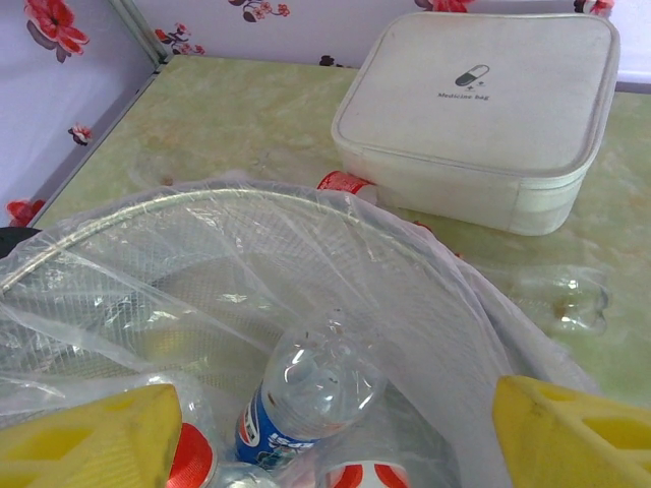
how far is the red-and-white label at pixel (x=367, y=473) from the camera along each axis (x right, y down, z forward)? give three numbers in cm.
(2.5, 14.3, 24.6)

